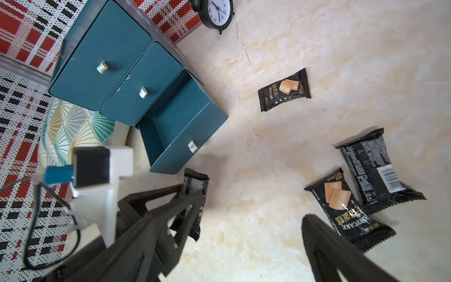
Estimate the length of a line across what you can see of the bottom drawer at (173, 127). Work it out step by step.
Actual span ≈ 19.3 cm
Edge pixels: (147, 156), (205, 94)
Span in the image = √((205 - 147)² + (156 - 94)²) = 85 px
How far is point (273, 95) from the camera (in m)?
0.281
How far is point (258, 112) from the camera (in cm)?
31.0
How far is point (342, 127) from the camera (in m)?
0.230
